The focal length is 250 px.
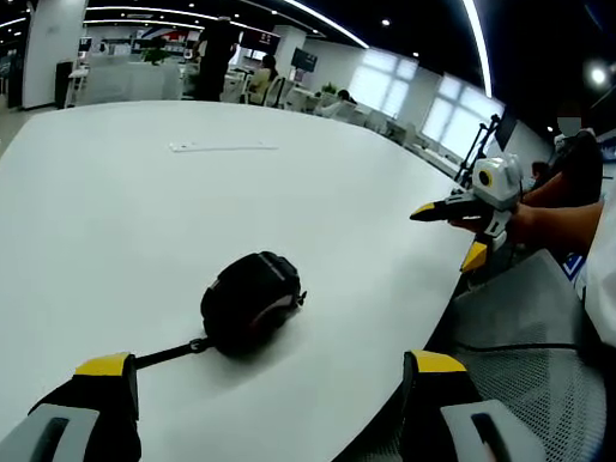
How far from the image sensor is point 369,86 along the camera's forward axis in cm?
551.7

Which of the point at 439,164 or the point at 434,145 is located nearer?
the point at 439,164

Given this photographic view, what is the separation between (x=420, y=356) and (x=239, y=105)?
1.255 meters

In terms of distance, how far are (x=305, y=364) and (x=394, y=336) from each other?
0.426 feet

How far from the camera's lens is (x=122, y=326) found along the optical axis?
0.175 m

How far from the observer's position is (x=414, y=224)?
0.607 metres

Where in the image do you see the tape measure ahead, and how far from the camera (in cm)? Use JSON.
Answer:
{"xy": [251, 304], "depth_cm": 17.6}

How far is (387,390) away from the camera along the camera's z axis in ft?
0.725

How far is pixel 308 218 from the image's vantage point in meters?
0.444

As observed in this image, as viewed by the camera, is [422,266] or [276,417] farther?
[422,266]

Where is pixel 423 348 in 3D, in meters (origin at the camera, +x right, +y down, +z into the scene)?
(0.157, 0.155, 0.286)

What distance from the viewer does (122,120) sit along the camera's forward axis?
0.555 meters

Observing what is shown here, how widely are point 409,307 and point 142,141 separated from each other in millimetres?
642

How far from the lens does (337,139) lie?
3.664ft

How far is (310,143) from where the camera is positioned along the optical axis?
0.891 m

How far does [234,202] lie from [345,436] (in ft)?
1.192

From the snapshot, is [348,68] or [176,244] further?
[348,68]

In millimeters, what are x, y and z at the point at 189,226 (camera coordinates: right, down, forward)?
(-159, -6, 318)
